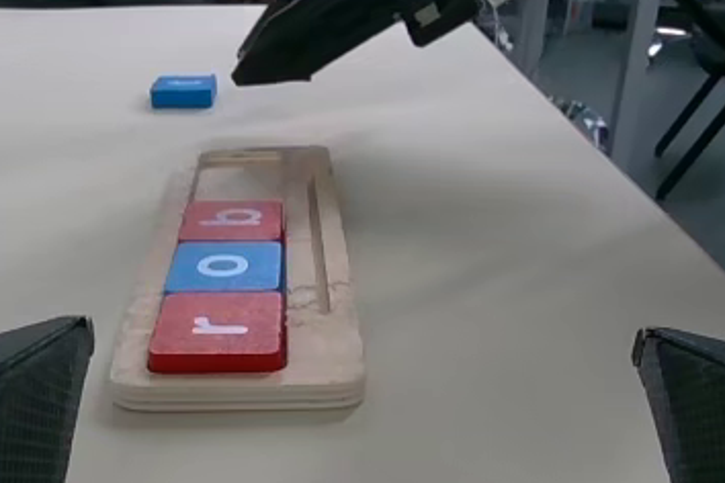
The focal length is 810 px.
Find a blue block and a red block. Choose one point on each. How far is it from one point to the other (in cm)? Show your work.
Blue block: at (207, 267), depth ~ 22.8 cm
Red block: at (207, 332), depth ~ 19.7 cm
Gap in the image plane ~ 1.8 cm
Depth gap = 22.8 - 19.7 = 3.1 cm
Straight-line distance = sqrt(gap in the image plane**2 + depth gap**2) = sqrt(1.8**2 + 3.1**2) = 3.6 cm
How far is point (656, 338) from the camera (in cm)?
9.8
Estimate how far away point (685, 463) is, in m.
0.09
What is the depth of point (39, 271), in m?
0.25
